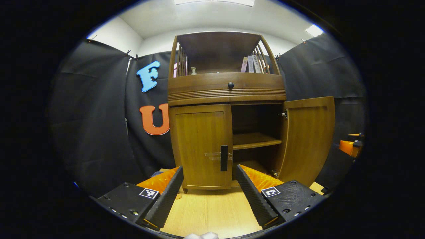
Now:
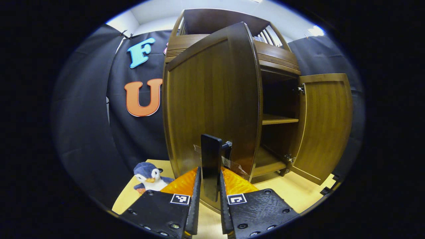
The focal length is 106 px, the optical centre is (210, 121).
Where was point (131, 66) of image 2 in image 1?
[143, 90]
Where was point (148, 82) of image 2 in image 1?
[160, 106]
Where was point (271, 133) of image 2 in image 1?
[265, 149]
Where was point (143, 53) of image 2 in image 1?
[151, 77]
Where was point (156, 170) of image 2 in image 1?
hidden
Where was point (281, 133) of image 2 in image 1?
[271, 150]
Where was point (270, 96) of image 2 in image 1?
[263, 116]
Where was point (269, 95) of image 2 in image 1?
[263, 115]
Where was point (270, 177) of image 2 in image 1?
hidden
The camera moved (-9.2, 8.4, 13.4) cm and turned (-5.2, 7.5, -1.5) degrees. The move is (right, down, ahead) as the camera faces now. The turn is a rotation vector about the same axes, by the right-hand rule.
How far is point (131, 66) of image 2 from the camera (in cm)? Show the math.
In image 1: (143, 90)
Lens distortion: too large to triangulate
Depth ≈ 53.1 cm
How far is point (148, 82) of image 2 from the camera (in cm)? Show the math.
In image 1: (160, 106)
Lens distortion: too large to triangulate
Depth ≈ 59.4 cm
